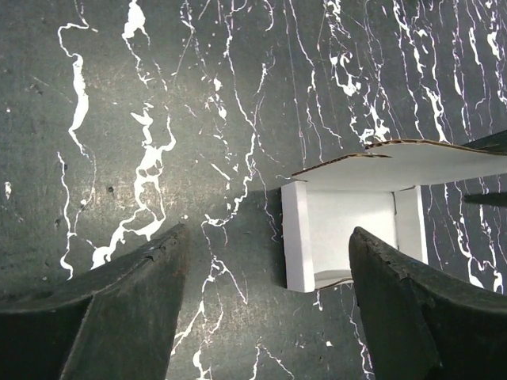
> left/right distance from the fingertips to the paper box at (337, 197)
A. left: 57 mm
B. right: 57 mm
B. right: 57 mm
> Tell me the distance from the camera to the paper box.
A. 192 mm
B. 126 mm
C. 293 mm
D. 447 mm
C. 293 mm
